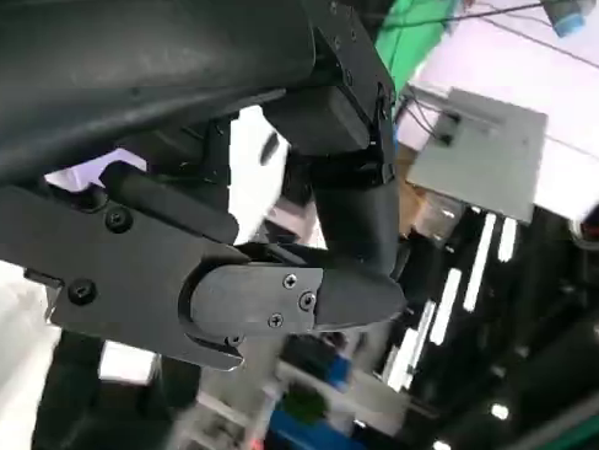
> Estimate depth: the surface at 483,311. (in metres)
Roughly 5.86 m
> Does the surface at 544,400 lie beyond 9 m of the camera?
No
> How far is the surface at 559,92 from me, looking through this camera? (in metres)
Roughly 1.85 m
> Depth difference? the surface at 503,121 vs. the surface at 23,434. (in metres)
Roughly 1.01 m
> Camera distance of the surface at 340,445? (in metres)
Roughly 6.00 m
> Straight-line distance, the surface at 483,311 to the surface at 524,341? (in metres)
Roughly 1.07 m
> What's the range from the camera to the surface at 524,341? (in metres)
Roughly 4.80 m
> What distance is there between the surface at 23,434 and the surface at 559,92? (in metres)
Roughly 2.04 m
